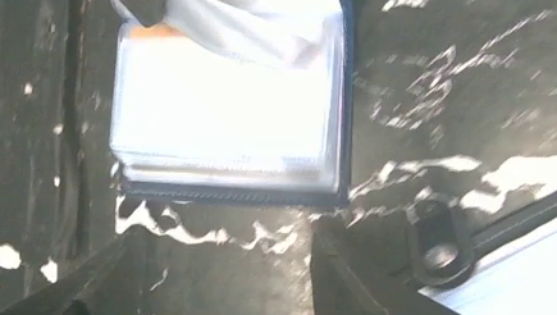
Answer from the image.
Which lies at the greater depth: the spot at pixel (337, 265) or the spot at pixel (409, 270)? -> The spot at pixel (409, 270).
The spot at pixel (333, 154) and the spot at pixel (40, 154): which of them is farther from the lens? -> The spot at pixel (40, 154).
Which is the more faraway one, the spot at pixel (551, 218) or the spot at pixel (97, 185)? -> The spot at pixel (97, 185).
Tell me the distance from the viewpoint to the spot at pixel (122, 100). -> 23.8 cm.
